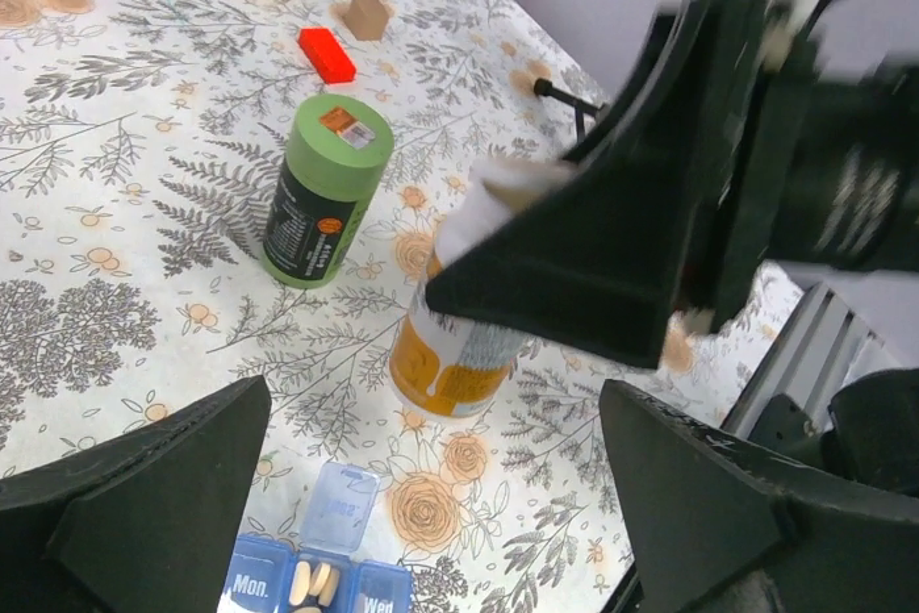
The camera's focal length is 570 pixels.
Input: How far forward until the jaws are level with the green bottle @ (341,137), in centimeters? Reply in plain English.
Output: The green bottle @ (341,137) lies ahead of the gripper tips, along the gripper axis, by 15.9 cm.
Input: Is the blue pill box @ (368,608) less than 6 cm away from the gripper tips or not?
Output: No.
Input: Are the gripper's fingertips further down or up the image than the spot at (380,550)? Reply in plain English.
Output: The gripper's fingertips are further up in the image.
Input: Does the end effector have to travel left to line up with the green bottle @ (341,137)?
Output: Yes.
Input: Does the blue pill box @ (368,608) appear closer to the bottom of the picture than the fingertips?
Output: Yes.
